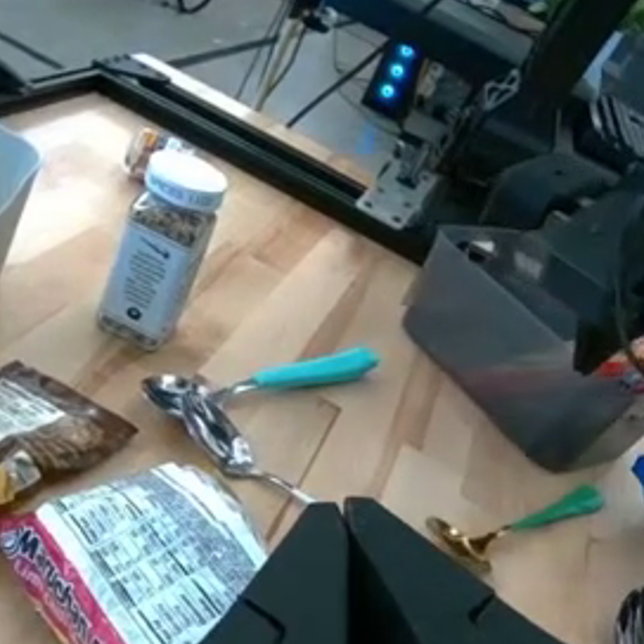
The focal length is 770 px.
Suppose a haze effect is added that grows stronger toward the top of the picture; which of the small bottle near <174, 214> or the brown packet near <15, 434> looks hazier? the small bottle
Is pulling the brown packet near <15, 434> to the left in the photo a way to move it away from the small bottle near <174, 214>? yes
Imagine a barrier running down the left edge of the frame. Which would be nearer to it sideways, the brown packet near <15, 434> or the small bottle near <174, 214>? the brown packet
